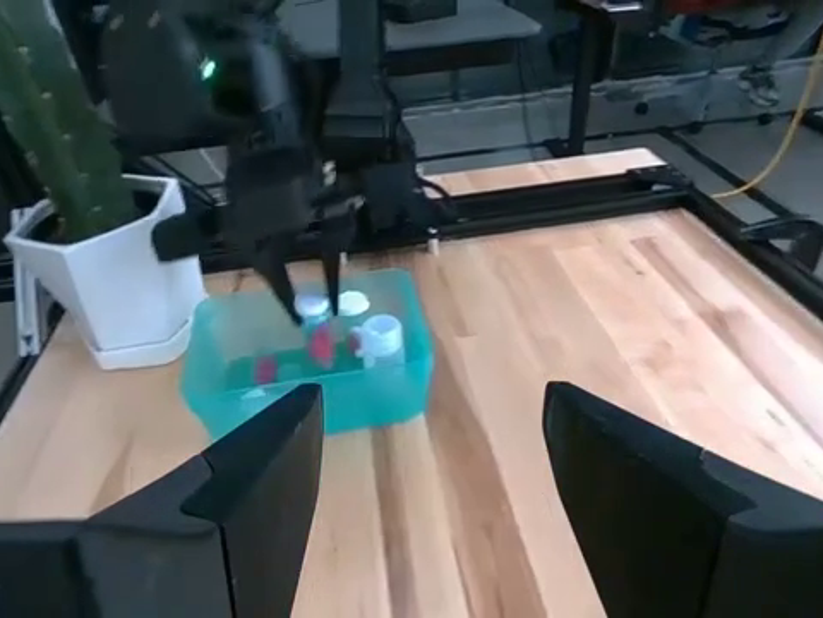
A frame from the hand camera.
With a horizontal ruler's zero at the left edge of the photo, which has the smaller reading, the cactus or the white cap at 352,299? -> the cactus
From the camera's view, is it false that the cactus is to the left of the gripper? -> no
If the robot kept only the left half of the image, would the part of the teal bin at 246,332 still be visible? -> yes
Which side of centre would the teal bin at 246,332 appear on in a copy of this photo wrongly mirrored left-to-right twice, right or left? -> left
Shifting the gripper to the camera's right: is that moving closer to the white cap at 352,299? -> no
In top-left-origin pixel coordinates, is the y of the cactus minus the y of the white cap at 352,299 positive or negative? -> negative
